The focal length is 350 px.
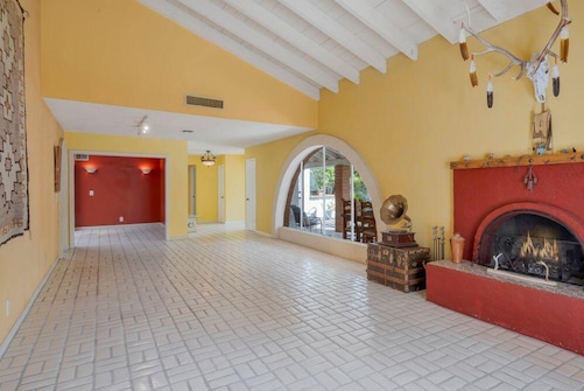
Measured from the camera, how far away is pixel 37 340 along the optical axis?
309 centimetres

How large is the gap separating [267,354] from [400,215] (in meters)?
2.68

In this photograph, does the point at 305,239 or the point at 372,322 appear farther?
the point at 305,239

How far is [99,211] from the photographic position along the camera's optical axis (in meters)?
11.5

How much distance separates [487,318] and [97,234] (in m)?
10.2

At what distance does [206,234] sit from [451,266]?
7478mm

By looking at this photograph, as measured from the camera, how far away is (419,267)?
13.8ft

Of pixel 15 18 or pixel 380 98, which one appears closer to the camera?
pixel 15 18

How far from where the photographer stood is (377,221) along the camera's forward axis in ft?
17.9

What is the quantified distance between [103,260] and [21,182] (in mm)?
3509

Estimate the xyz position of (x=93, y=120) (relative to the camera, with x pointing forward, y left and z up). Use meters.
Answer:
(6.29, 3.40, 1.28)

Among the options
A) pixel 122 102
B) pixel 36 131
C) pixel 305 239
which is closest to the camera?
pixel 36 131

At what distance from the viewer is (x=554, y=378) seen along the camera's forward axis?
7.17 feet

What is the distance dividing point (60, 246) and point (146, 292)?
3.28 m

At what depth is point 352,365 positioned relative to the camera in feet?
8.06

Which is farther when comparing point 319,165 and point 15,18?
point 319,165

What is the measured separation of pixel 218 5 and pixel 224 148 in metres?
6.07

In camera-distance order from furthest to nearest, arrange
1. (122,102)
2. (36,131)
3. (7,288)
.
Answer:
(122,102) > (36,131) > (7,288)

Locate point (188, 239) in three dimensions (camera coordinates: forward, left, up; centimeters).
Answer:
(881, 255, -112)

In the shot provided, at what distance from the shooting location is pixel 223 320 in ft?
11.2

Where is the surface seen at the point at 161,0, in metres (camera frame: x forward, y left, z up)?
(5.32, 1.90, 2.86)

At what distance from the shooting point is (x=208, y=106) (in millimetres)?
5750

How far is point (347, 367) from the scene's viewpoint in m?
2.44
